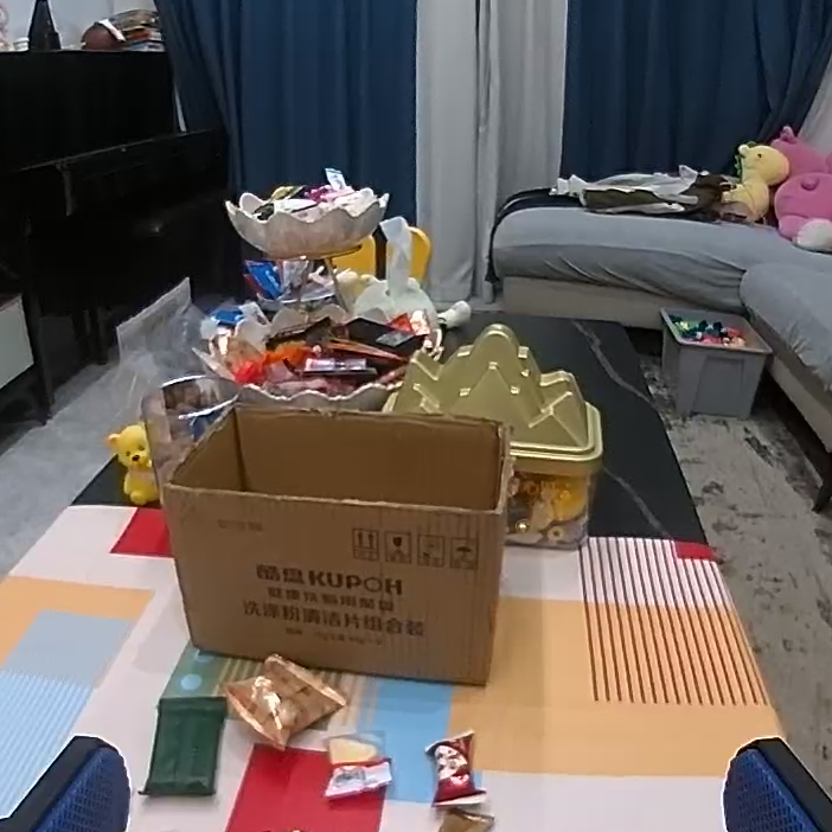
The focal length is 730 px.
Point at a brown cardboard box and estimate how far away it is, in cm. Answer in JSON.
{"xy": [327, 539], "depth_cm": 47.7}
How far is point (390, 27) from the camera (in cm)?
225.2
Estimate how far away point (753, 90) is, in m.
2.287
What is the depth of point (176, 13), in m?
2.312
